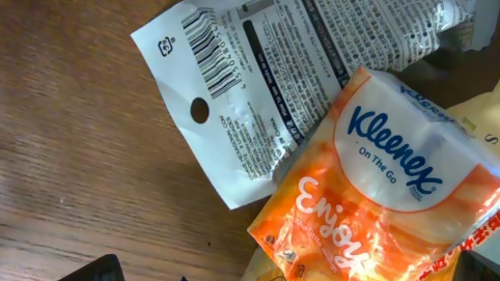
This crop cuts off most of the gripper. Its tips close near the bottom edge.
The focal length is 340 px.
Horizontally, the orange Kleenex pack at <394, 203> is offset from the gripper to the right.
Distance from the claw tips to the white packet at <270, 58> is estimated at 0.07 m.
